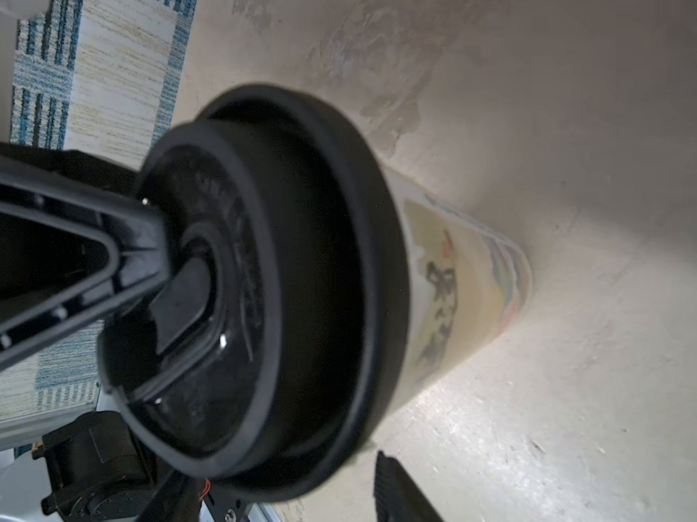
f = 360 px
the point at 414,419 depth (from camera) - 9.5 in.
sensor-to-point at 495,364 distance - 8.4 in.
front-most of the point at 390,31, the point at 541,382 - The point at 541,382.
camera depth of the point at 624,67 - 7.5 in.
Euclidean the point at 390,31–the point at 541,382 - 8.9 in.
the point at 536,514 to the point at 482,177 straight line - 6.8 in.
the point at 624,67–the point at 414,419 distance - 8.0 in.
depth of the point at 482,177 - 8.8 in.
